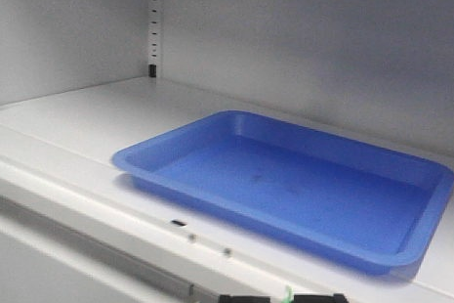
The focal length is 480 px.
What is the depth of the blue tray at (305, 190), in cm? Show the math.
Physical size ≈ 32.7 cm
Opposite edges: (139, 143), (435, 228)
Size in the image = sqrt((435 - 139)^2 + (228 - 143)^2) = 308 px
Depth = focal length * physical size / size in the image = 480 * 32.7 / 308 = 51.0 cm
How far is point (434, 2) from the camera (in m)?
0.662
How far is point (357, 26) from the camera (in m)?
0.721
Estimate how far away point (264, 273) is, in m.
0.412
